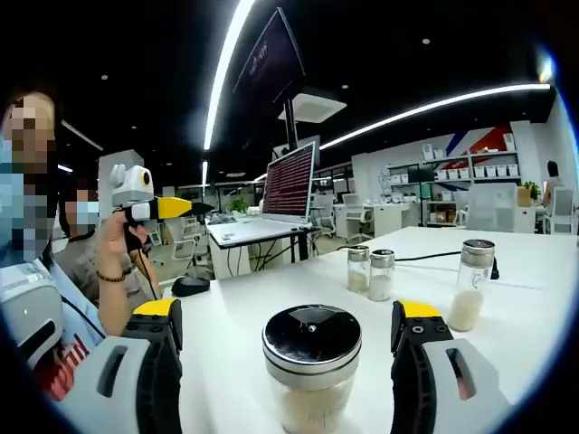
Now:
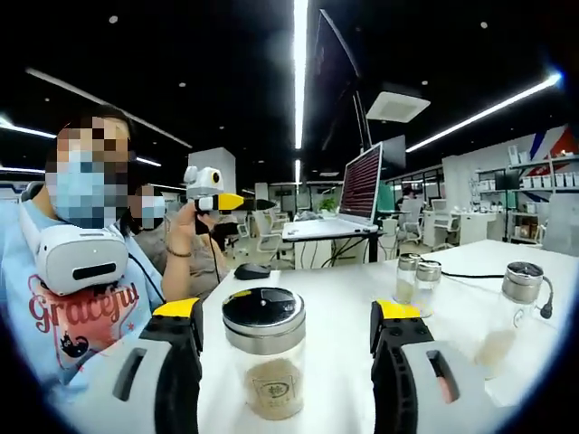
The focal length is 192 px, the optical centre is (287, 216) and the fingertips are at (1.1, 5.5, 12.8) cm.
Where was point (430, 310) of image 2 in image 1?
[388, 293]
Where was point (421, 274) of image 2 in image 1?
[376, 263]
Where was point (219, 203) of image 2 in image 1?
[159, 211]
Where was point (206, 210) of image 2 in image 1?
[141, 220]
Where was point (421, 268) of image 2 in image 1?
[375, 258]
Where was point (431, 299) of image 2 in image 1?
[387, 283]
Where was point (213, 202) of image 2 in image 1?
[150, 209]
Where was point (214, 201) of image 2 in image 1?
[152, 208]
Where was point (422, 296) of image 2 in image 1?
[377, 282]
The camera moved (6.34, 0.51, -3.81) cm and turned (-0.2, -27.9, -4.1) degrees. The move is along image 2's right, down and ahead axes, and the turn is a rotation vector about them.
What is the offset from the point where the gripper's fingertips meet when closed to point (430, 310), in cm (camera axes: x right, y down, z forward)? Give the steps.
In image 1: (388, 293)
Lens distortion: too large to triangulate
Depth ≈ 21.4 cm
Right of the camera ≈ 22.8 cm
Down from the camera ≈ 15.0 cm
Offset = (right, down, depth) − fingertips = (22.8, 15.0, 21.4) − (1.1, 5.5, 12.8) = (21.7, 9.5, 8.6) cm
Would closing now pinch that exact spot? no
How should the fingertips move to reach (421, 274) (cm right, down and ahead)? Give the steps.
In image 1: (376, 263)
Lens distortion: too large to triangulate
Depth ≈ 23.0 cm
Right of the camera ≈ 20.4 cm
Down from the camera ≈ 8.8 cm
Offset = (right, down, depth) − fingertips = (20.4, 8.8, 23.0) − (1.1, 5.5, 12.8) = (19.3, 3.3, 10.2) cm
Would closing now pinch that exact spot? no
